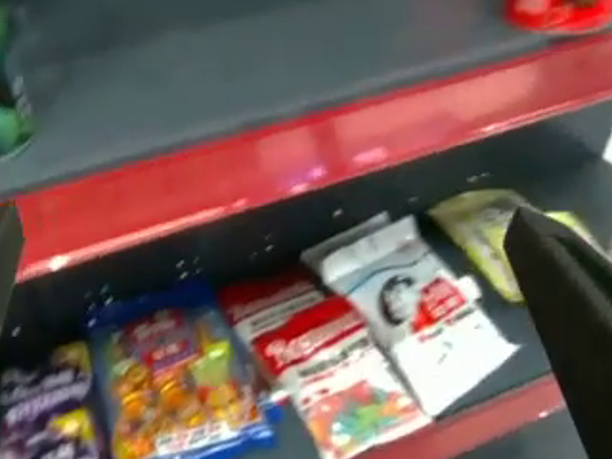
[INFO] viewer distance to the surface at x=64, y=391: 65.7 cm
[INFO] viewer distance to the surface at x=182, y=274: 77.2 cm
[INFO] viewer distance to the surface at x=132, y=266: 73.0 cm
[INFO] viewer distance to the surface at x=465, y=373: 70.1 cm
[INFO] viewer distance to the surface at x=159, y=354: 67.8 cm
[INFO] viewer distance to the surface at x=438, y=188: 91.4 cm
